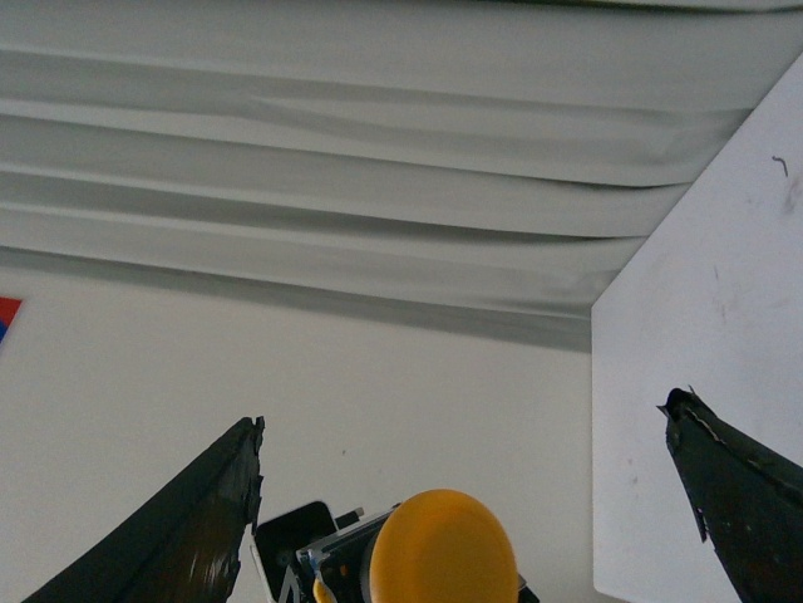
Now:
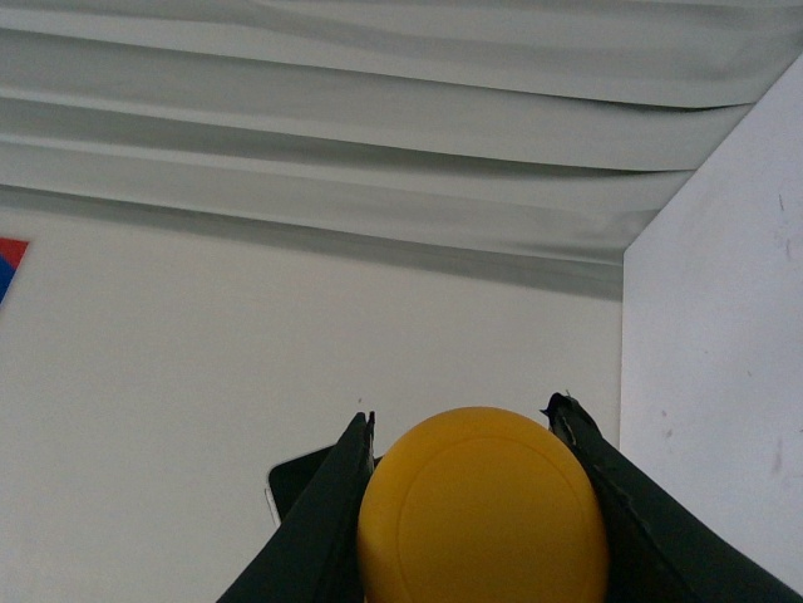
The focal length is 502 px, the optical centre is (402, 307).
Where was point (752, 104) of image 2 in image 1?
[690, 184]
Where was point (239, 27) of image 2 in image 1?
[239, 119]
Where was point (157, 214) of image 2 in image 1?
[150, 272]
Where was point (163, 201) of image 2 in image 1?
[158, 261]
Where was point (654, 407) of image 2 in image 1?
[622, 454]
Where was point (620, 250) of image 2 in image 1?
[588, 305]
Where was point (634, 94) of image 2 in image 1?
[588, 175]
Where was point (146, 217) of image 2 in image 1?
[139, 276]
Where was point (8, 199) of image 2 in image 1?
[4, 258]
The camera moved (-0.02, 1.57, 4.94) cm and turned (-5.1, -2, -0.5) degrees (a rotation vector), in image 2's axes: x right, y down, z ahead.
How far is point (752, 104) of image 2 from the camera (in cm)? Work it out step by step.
Same point in image 1: (690, 184)
Lens distortion: small
With the camera's turn undone = (690, 184) rotated by (5.1, 2, 0.5) degrees = (723, 135)
Disparity in y = 135 − 104 = 31 px
Pixels from centre = 135 − 307 = -172 px
Depth = (focal length × move down − pixels from centre × move ahead) ÷ disparity = (502 × 1.57 − (-172) × 4.94) ÷ 31 = (788.14 − (-849.68)) ÷ 31 = 1637.82 ÷ 31 = 52.8 cm
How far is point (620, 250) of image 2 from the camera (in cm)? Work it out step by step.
Same point in image 1: (588, 305)
Lens distortion: small
With the camera's turn undone = (588, 305) rotated by (5.1, 2, 0.5) degrees = (609, 262)
Disparity in y = 262 − 250 = 12 px
Pixels from centre = 262 − 307 = -45 px
Depth = (focal length × move down − pixels from centre × move ahead) ÷ disparity = (502 × 1.57 − (-45) × 4.94) ÷ 12 = (788.14 − (-222.3)) ÷ 12 = 1010.44 ÷ 12 = 84.2 cm
